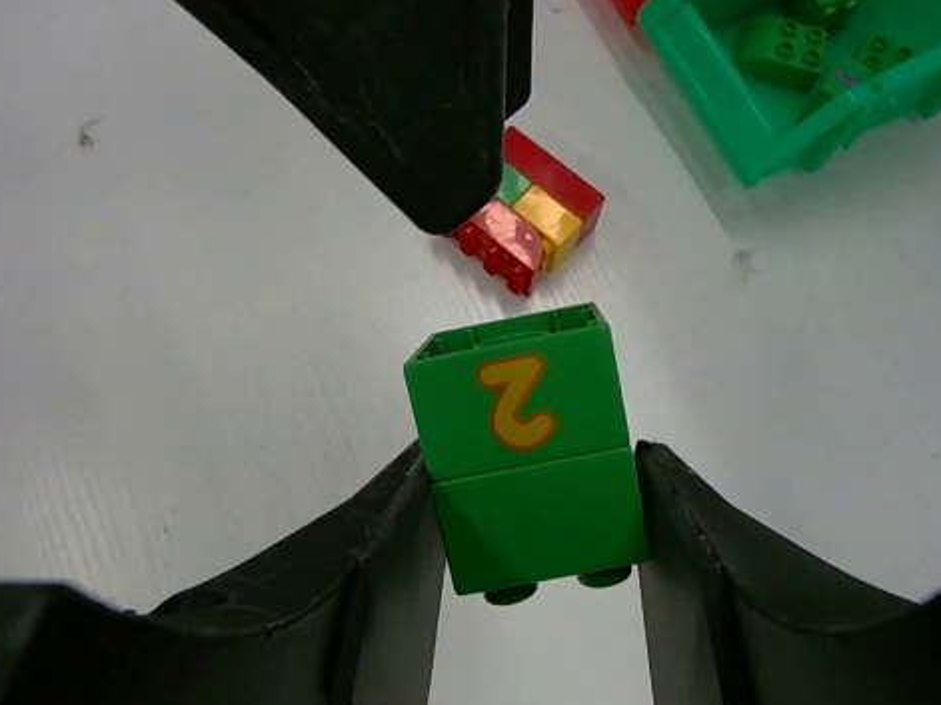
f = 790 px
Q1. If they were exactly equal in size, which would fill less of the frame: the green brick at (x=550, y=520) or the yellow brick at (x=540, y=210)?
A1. the yellow brick

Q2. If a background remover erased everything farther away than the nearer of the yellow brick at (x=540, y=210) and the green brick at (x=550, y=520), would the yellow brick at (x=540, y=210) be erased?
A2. yes

